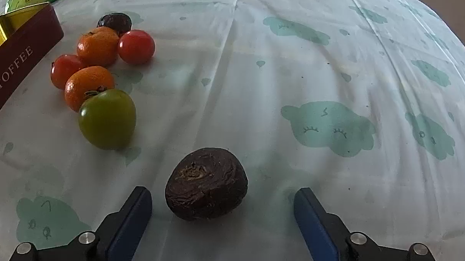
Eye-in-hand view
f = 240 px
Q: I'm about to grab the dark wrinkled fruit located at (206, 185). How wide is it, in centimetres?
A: 3.8 centimetres
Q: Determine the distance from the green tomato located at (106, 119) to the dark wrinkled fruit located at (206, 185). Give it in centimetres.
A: 6.9 centimetres
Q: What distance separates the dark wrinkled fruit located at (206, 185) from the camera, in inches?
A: 3.9 inches
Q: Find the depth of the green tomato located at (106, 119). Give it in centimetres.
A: 12.1 centimetres
